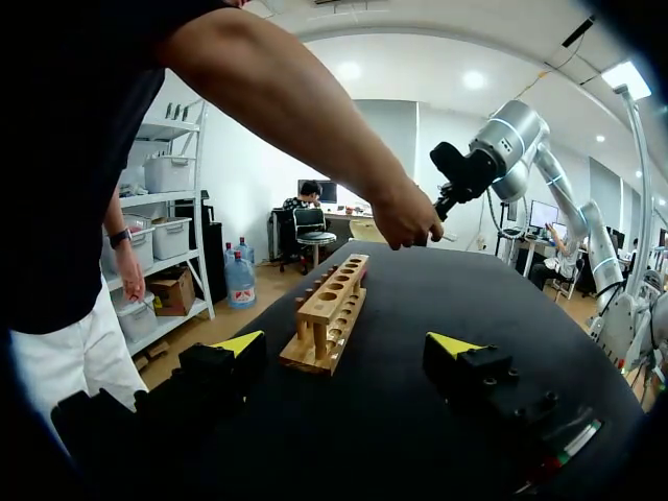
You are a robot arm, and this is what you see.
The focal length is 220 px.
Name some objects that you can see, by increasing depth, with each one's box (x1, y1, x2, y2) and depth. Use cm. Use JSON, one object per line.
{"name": "wooden test tube rack", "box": [280, 255, 368, 375], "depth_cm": 21.6}
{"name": "brown cardboard box", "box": [146, 266, 195, 316], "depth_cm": 111.4}
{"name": "blue water bottle", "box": [225, 250, 256, 309], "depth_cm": 164.2}
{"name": "blue water bottle", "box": [235, 237, 255, 265], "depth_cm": 217.7}
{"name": "computer monitor", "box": [297, 180, 337, 205], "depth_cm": 270.5}

